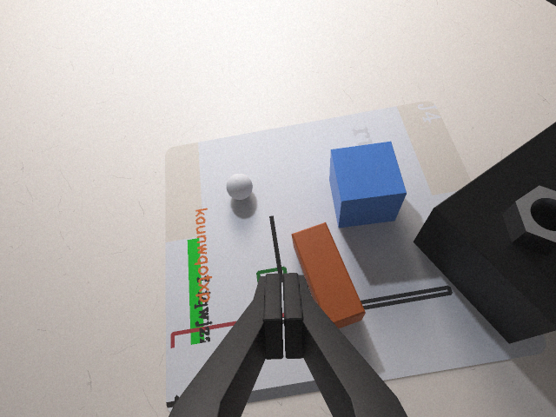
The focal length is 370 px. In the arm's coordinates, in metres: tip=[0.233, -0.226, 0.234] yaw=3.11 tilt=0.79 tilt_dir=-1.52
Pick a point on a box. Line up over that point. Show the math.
Box: at (488, 248)
Where the gripper would land if lowered vertically: (297, 336)
Gap right in the picture ≈ 0.140 m
Gap up in the picture ≈ 0.044 m
Picture right, in the arm's axes = (cos(yaw), sin(yaw)) = (cos(3.11), sin(3.11)) = (-1.000, 0.032)
Picture up, in the arm's axes = (-sin(yaw), cos(yaw)) = (-0.032, -1.000)
Move = gap right × picture right + gap up × picture up = 0.140 × (-1.000, 0.032) + 0.044 × (-0.032, -1.000) = (-0.141, -0.040) m
New position = tip + move = (0.233, -0.226) + (-0.141, -0.040) = (0.092, -0.266) m
Distance to move = √((-0.141)² + (-0.040)²) = 0.147 m
Lined up before the move (within 0.02 m)? 0.147 ≥ 0.02, so no
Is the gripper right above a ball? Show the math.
Ball: at (239, 186)
Where the gripper would land if lowered vertically: (297, 336)
Gap right in the picture ≈ -0.049 m
Gap up in the picture ≈ 0.137 m
Picture right, in the arm's axes = (cos(yaw), sin(yaw)) = (cos(3.11), sin(3.11)) = (-1.000, 0.032)
Picture up, in the arm's axes = (-sin(yaw), cos(yaw)) = (-0.032, -1.000)
Move = gap right × picture right + gap up × picture up = -0.049 × (-1.000, 0.032) + 0.137 × (-0.032, -1.000) = (0.045, -0.139) m
New position = tip + move = (0.233, -0.226) + (0.045, -0.139) = (0.278, -0.365) m
Distance to move = √(0.045² + (-0.139)²) = 0.146 m
Lined up (within 0.02 m)? 0.146 ≥ 0.02, so no
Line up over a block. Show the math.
Block: at (327, 275)
Where the gripper would land if lowered vertically: (297, 336)
Gap right in the picture ≈ 0.028 m
Gap up in the picture ≈ 0.041 m
Picture right, in the arm's axes = (cos(yaw), sin(yaw)) = (cos(3.11), sin(3.11)) = (-1.000, 0.032)
Picture up, in the arm's axes = (-sin(yaw), cos(yaw)) = (-0.032, -1.000)
Move = gap right × picture right + gap up × picture up = 0.028 × (-1.000, 0.032) + 0.041 × (-0.032, -1.000) = (-0.029, -0.040) m
New position = tip + move = (0.233, -0.226) + (-0.029, -0.040) = (0.204, -0.266) m
Distance to move = √((-0.029)² + (-0.040)²) = 0.049 m
Lined up before the move (within 0.02 m)? 0.049 ≥ 0.02, so no
